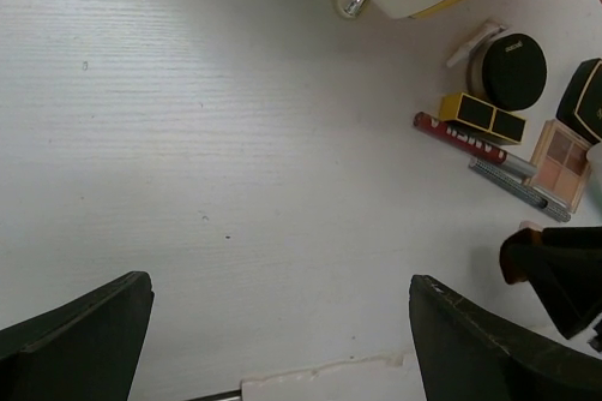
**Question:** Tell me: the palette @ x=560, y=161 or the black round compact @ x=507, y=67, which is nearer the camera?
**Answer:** the black round compact

